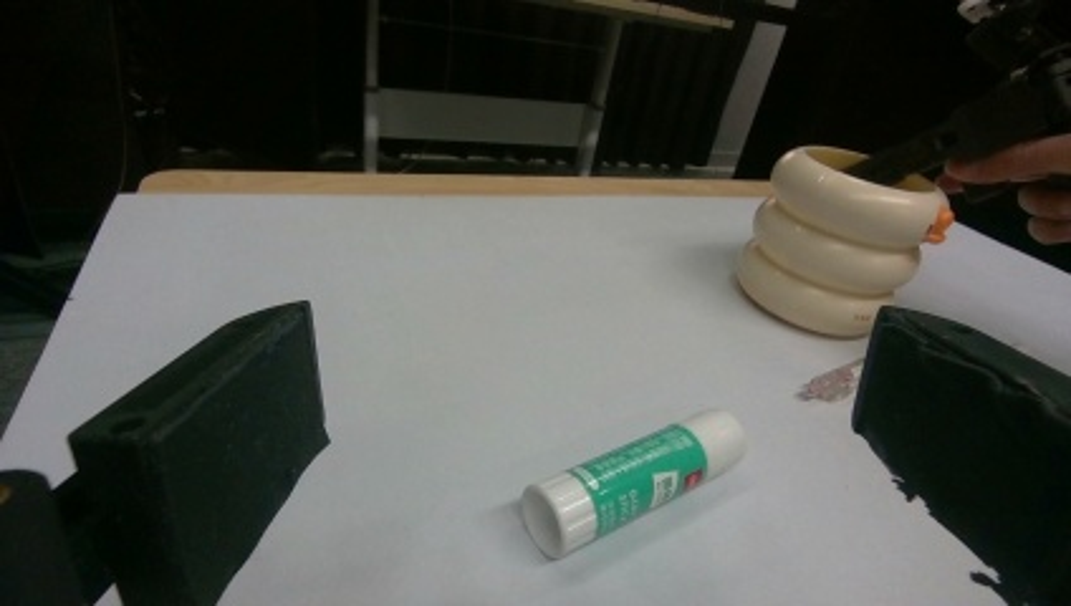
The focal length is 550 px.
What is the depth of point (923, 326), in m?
0.079
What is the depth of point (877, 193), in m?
0.304
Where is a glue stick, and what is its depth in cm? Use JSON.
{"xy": [584, 501], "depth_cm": 18.1}
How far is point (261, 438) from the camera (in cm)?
6.9
